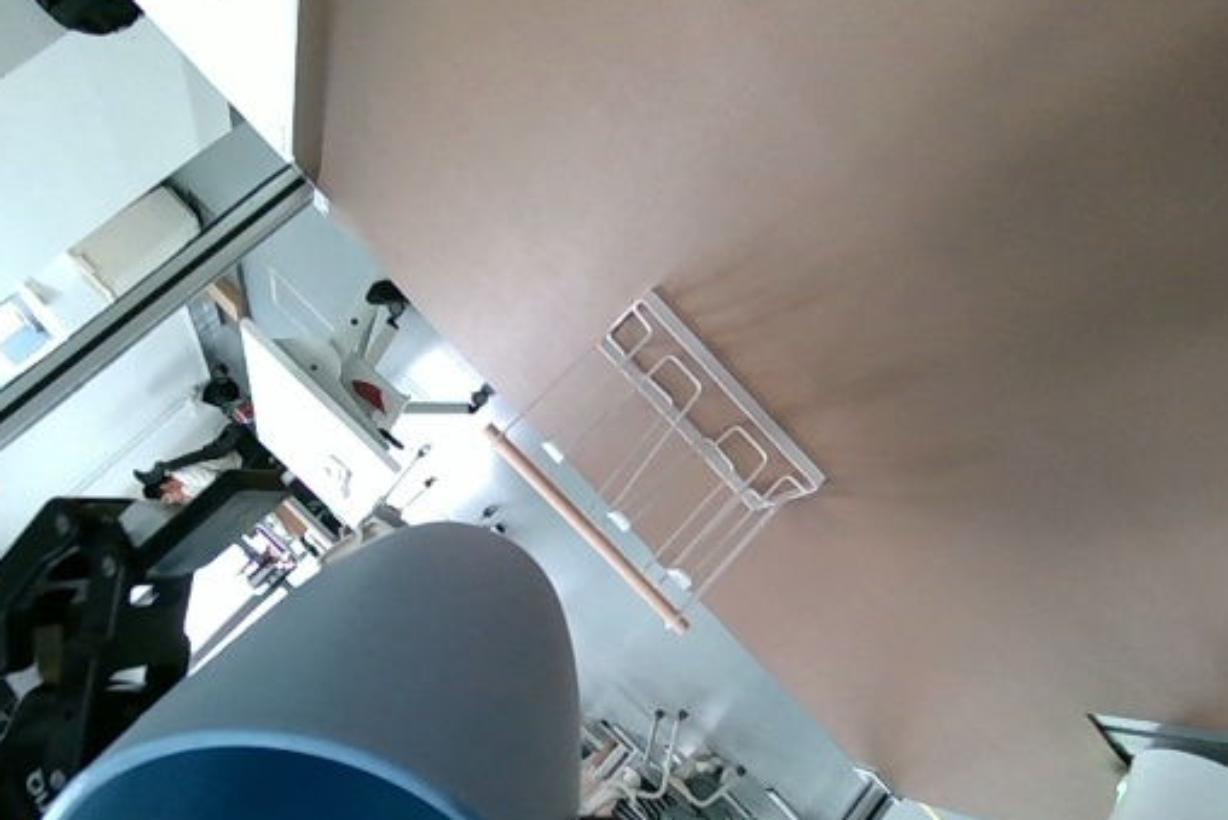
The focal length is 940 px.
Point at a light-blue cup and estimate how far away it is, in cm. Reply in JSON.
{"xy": [329, 787], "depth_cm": 19.9}
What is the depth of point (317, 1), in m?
0.832
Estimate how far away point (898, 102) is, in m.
0.487
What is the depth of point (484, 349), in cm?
118.8
